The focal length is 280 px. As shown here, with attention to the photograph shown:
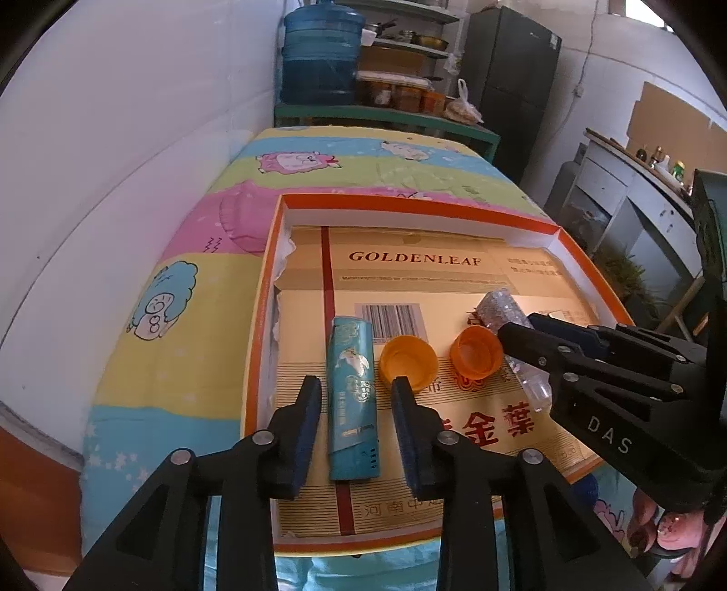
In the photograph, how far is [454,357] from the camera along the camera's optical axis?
0.485 ft

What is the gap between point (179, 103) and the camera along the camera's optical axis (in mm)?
178

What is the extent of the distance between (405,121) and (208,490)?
100.5 cm

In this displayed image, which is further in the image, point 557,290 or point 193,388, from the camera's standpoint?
point 557,290

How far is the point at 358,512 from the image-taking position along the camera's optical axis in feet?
0.328

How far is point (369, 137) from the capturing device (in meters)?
0.482

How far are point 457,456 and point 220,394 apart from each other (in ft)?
0.379

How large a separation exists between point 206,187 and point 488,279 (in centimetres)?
33.5

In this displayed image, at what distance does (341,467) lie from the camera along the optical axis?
0.338ft

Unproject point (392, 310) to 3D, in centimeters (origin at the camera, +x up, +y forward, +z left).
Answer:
(0.1, 16.9, -2.1)

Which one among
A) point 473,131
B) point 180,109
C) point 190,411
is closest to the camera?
point 190,411

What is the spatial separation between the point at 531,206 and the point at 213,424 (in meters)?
0.488

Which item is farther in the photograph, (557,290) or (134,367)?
(557,290)

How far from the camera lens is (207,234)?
215mm

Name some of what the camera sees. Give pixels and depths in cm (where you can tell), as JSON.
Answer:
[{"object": "white wall", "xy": [114, 137]}, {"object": "cartoon-print quilt", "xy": [191, 282], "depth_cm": 17.4}, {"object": "dark fridge", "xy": [514, 82]}, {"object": "shallow orange-rimmed box", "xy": [268, 291], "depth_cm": 15.3}, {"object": "cabinet", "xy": [636, 200]}, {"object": "blue water jug", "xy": [321, 50]}]

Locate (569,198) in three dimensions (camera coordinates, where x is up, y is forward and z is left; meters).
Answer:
(0.600, 1.086, -1.120)

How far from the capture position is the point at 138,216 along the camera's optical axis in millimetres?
161

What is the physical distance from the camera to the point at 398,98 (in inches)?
30.22
